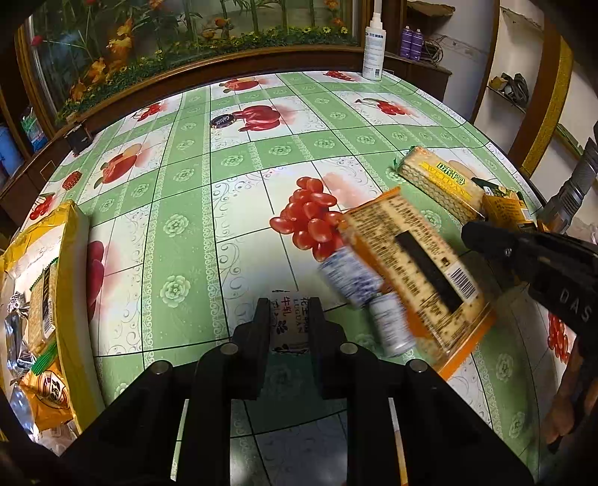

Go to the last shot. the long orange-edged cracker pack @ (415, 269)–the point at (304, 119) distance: 23 centimetres
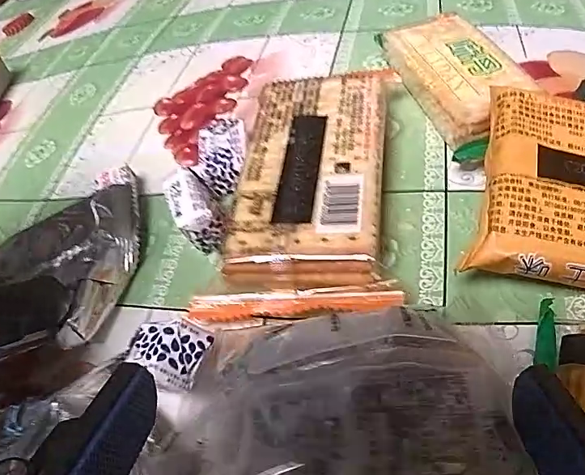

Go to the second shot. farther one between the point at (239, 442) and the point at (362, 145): the point at (362, 145)
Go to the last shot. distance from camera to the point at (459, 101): 19 centimetres
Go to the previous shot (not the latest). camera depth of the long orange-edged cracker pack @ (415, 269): 12 centimetres
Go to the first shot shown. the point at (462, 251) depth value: 15 centimetres
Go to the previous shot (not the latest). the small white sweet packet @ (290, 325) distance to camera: 11 centimetres
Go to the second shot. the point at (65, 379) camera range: 17 centimetres
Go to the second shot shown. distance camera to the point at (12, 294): 15 centimetres
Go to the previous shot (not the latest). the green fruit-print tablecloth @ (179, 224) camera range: 17 centimetres
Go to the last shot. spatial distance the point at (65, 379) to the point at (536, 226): 18 centimetres
